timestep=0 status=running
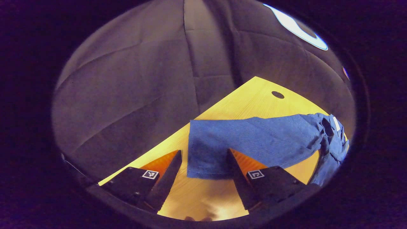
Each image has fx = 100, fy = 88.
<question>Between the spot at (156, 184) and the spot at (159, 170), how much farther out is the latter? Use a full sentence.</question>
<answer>Behind the spot at (156, 184), at a greater camera distance, sits the spot at (159, 170), by 2.6 centimetres.</answer>
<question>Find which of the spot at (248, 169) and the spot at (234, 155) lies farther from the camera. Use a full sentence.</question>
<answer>Comparing the spot at (234, 155) and the spot at (248, 169), the more distant object is the spot at (234, 155).</answer>
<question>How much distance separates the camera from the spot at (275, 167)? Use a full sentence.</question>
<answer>From the lens, the spot at (275, 167) is about 7.0 centimetres away.</answer>
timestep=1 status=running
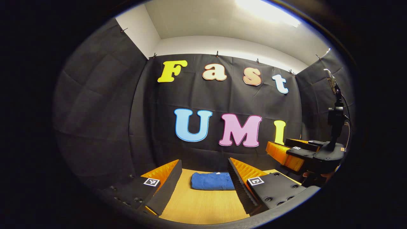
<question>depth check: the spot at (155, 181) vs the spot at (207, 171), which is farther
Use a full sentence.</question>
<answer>From the camera's viewpoint, the farther of the spot at (155, 181) and the spot at (207, 171) is the spot at (207, 171).</answer>
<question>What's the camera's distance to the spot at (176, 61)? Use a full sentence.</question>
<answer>The image puts the spot at (176, 61) at a depth of 85.6 centimetres.</answer>
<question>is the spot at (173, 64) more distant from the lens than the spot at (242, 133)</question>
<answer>yep</answer>
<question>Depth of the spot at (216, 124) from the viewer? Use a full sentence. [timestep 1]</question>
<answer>Looking through the camera, the spot at (216, 124) is about 77.4 centimetres away.</answer>
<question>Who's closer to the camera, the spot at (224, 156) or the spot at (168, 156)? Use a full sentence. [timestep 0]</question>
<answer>Comparing the spot at (224, 156) with the spot at (168, 156), the nearer to the camera is the spot at (168, 156).</answer>
